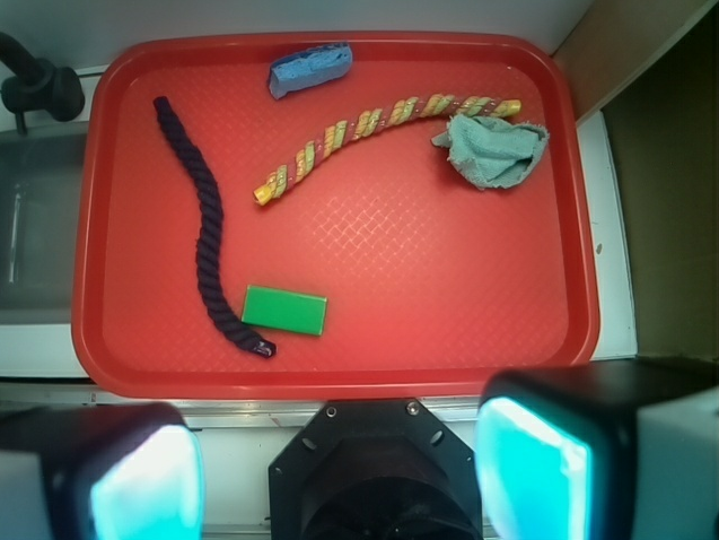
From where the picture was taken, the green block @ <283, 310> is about 28.1cm away.
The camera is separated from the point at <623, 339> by 32.3cm.
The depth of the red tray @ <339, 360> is 29.0cm.
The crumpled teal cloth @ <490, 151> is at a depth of 29.3cm.
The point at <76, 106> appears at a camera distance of 30.0cm.
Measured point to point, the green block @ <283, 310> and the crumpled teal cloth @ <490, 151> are 20.2cm apart.
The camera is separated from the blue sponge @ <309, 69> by 30.2cm.
